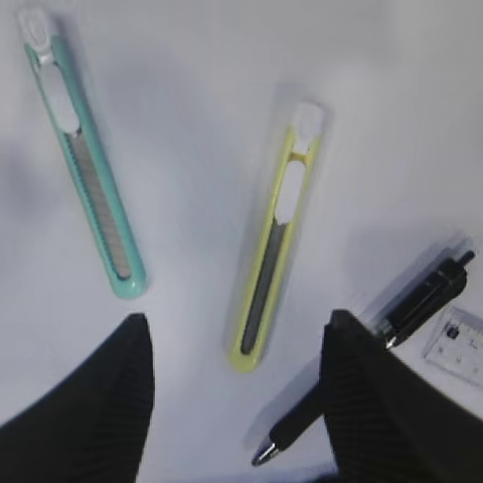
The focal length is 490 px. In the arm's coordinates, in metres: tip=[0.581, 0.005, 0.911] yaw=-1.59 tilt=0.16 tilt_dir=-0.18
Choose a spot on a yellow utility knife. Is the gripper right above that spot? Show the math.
Yellow utility knife: at (274, 237)
Spot straight below the gripper: (223, 211)
Offset right in the image ~ 0.023 m
Offset up in the image ~ -0.011 m
Image right, in the arm's axes = (cos(yaw), sin(yaw)) = (cos(-1.59), sin(-1.59)) = (-0.019, -1.000)
Image up, in the arm's axes = (-sin(yaw), cos(yaw)) = (1.000, -0.019)
Move = offset right * image right + offset up * image up = 0.023 * (-0.019, -1.000) + (-0.011) * (1.000, -0.019) = (-0.011, -0.023) m
Goal = tip + move = (0.581, 0.005) + (-0.011, -0.023) = (0.570, -0.018) m
Distance to move = sqrt((-0.011)**2 + (-0.023)**2) = 0.025 m
Lined up (within 0.02 m)? 0.025 >= 0.02, so no
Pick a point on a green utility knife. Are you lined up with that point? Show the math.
Green utility knife: at (82, 152)
Spot straight below the gripper: (223, 211)
Offset right in the image ~ -0.063 m
Offset up in the image ~ 0.028 m
Image right, in the arm's axes = (cos(yaw), sin(yaw)) = (cos(-1.59), sin(-1.59)) = (-0.019, -1.000)
Image up, in the arm's axes = (-sin(yaw), cos(yaw)) = (1.000, -0.019)
Move = offset right * image right + offset up * image up = -0.063 * (-0.019, -1.000) + 0.028 * (1.000, -0.019) = (0.029, 0.062) m
Goal = tip + move = (0.581, 0.005) + (0.029, 0.062) = (0.610, 0.067) m
Distance to move = sqrt(0.029**2 + 0.062**2) = 0.068 m
Lined up (within 0.02 m)? 0.068 >= 0.02, so no
